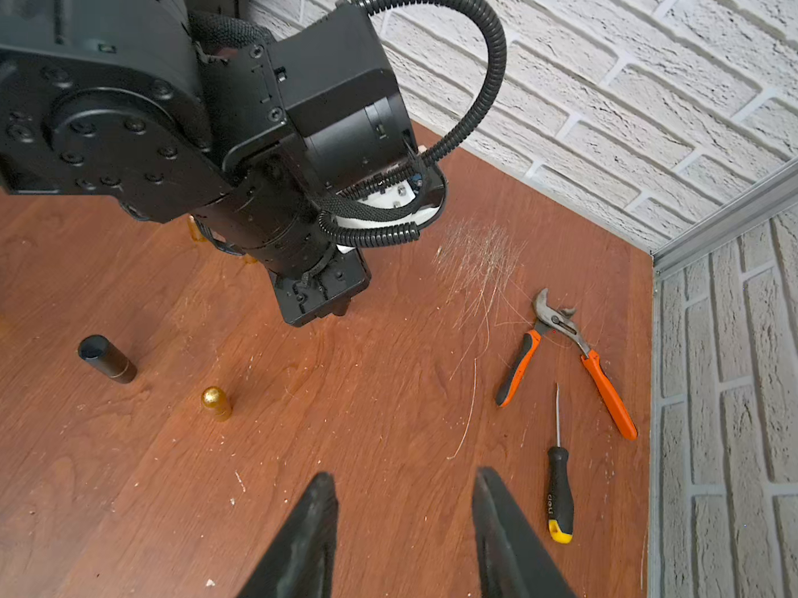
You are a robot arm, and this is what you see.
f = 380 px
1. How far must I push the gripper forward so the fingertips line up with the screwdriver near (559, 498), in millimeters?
209
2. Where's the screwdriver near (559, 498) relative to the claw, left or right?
right
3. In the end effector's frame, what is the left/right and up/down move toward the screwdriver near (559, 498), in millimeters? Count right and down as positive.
[158, 296]
